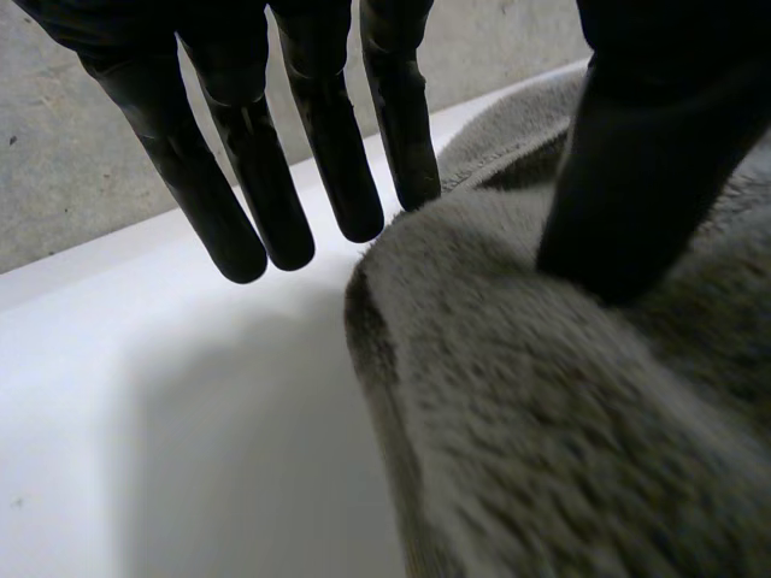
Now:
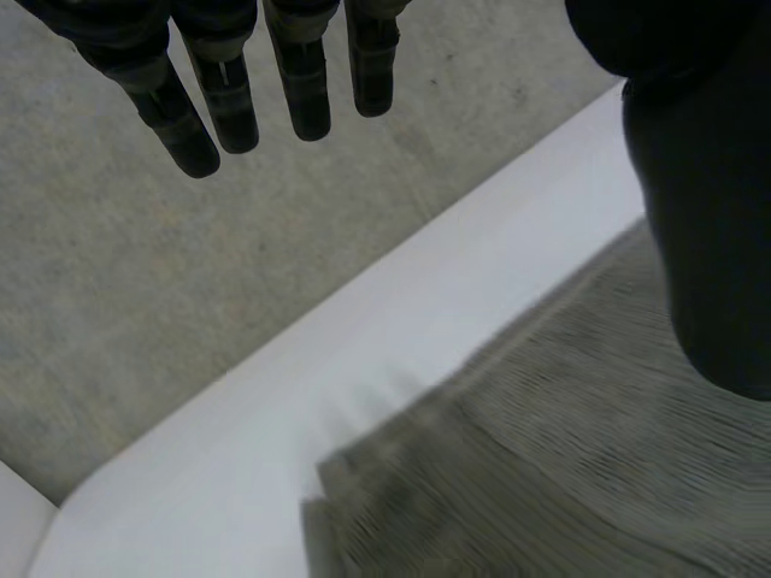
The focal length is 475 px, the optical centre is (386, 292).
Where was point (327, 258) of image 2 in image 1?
[117, 181]
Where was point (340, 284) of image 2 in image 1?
[130, 221]
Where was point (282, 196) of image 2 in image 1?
[61, 78]
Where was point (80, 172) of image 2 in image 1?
out of view
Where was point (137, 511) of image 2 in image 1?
out of view
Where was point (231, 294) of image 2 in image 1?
out of view
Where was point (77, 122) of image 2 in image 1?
out of view
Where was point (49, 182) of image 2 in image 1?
out of view
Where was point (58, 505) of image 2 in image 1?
out of view
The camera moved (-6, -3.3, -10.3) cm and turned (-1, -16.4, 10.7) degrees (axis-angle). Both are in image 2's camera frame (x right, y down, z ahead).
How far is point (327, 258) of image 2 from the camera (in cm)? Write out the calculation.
Same point in image 1: (117, 181)
Lens distortion: small
With the camera's turn undone = (117, 181) rotated by (1, 16.4, -10.7) degrees = (260, 220)
Parallax in x = 260 - 327 = -67 px
Pixels from centre = 260 - 386 = -126 px
Depth = (focal length * move right - pixels from centre * move ahead) / parallax = (475 * (-6) - (-126) * (-10.3)) / (-67) = (-2850 - 1297.8) / (-67) = -4147.8 / (-67) = 61.9 cm
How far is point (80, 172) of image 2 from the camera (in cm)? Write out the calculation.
Same point in image 1: out of view, so can't triangulate
Depth by eye ~ 49.4 cm
